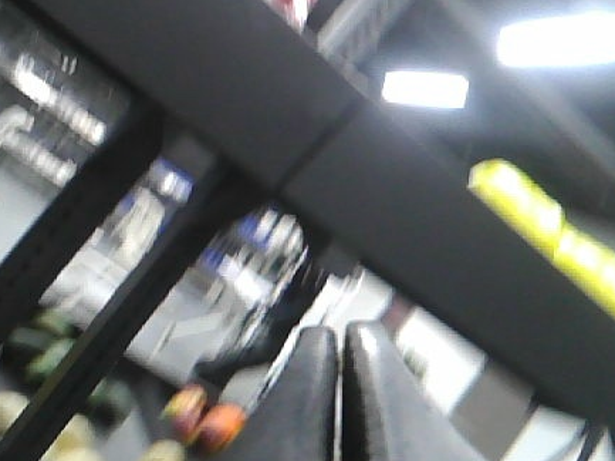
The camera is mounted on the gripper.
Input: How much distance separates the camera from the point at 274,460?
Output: 7.8 cm.
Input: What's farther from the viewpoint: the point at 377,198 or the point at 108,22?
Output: The point at 377,198.
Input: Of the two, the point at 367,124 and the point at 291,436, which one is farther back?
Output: The point at 367,124.
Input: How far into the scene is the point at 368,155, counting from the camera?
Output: 57.9 cm.
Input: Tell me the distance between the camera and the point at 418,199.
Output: 59.1 cm.
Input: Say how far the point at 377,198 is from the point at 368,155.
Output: 3.6 cm.
